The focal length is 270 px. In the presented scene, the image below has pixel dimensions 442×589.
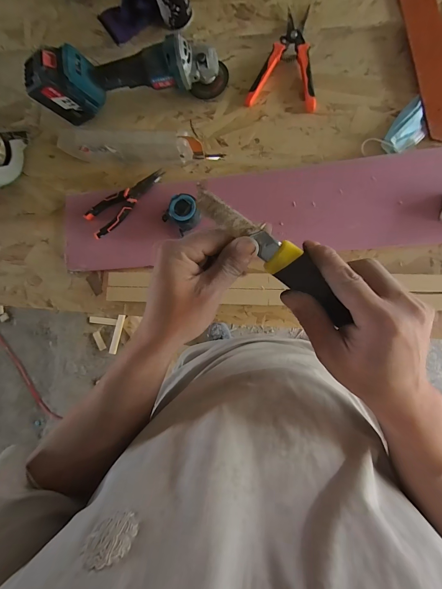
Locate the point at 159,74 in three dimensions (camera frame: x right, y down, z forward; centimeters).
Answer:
(-11.7, -41.9, 52.2)

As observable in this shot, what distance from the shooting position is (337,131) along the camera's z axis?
0.533 metres

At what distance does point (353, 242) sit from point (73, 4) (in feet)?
2.717

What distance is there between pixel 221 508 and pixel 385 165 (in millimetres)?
585

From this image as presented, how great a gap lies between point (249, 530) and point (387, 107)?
26.95 inches

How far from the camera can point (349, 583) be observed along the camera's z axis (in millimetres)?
136

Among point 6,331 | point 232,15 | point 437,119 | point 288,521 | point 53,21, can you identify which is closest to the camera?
point 288,521

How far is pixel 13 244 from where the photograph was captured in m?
0.619

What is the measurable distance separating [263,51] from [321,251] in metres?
0.593

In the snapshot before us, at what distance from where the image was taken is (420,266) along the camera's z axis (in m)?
0.489

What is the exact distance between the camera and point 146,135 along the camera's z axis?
1.703ft

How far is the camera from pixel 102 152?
1.844 ft

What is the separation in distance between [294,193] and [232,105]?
9.28 inches

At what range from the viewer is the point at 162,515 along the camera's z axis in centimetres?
16.0

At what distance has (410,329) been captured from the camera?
0.182 m

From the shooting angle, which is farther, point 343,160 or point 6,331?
point 6,331

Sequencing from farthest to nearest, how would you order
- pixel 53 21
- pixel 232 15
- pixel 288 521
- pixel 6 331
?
pixel 6 331 → pixel 53 21 → pixel 232 15 → pixel 288 521

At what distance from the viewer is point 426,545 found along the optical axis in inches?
6.58

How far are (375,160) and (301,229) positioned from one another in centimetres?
18.6

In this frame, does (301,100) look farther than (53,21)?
No

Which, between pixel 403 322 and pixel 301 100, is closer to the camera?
pixel 403 322

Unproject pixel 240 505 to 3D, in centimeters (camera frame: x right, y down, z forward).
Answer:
(1.2, 12.9, 16.8)

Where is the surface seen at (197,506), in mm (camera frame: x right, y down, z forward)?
(-14, 124, 161)
